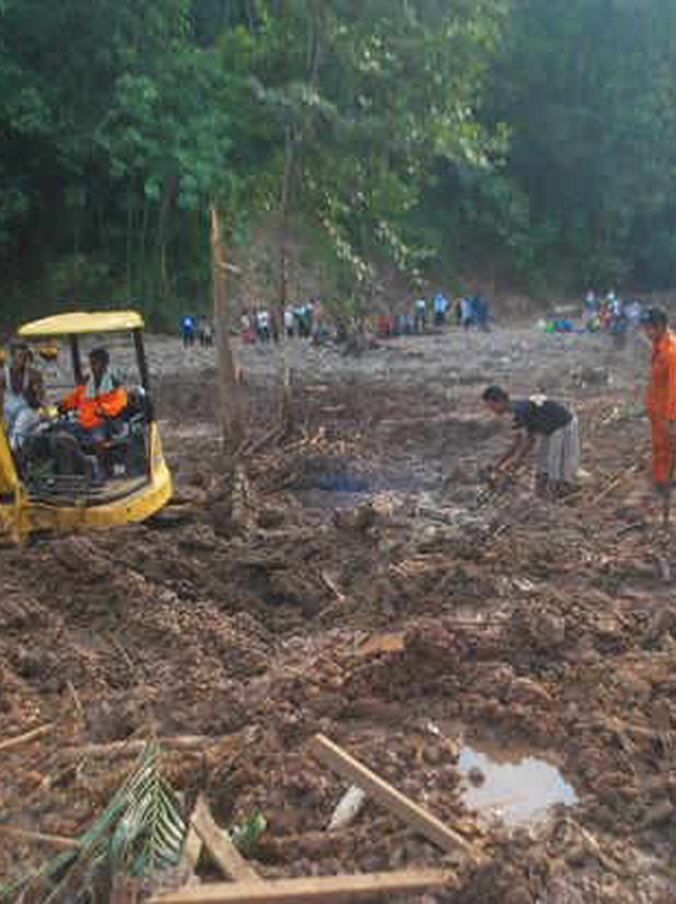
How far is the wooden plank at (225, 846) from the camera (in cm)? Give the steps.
Endpoints: (197, 797), (258, 882)
True size: about 37.4 cm
Size in pixels = sqrt((258 - 197)^2 + (882 - 797)^2) = 105 px
Focal length: about 830 px
Depth = focal length * true size / size in pixels = 830 * 37.4 / 105 = 295.6 cm
